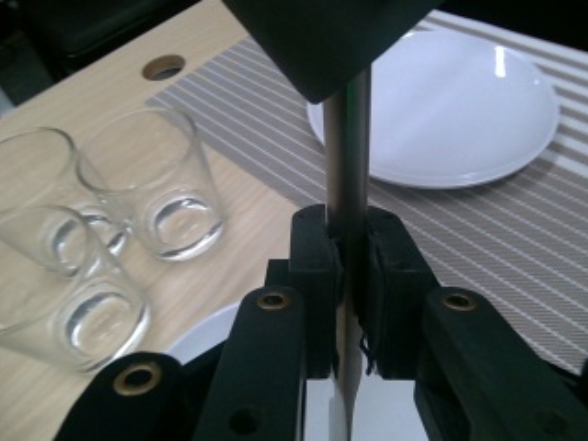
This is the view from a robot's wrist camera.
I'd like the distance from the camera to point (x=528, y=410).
0.048 metres.

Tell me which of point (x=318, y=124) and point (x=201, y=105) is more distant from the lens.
Point (x=201, y=105).

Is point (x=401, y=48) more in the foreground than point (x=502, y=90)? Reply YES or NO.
NO.

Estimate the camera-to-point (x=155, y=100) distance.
0.412 metres.

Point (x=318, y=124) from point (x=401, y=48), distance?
0.137 metres.

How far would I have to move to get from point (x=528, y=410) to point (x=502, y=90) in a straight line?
0.353 metres.

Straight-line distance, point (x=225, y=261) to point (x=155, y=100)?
0.218 metres.

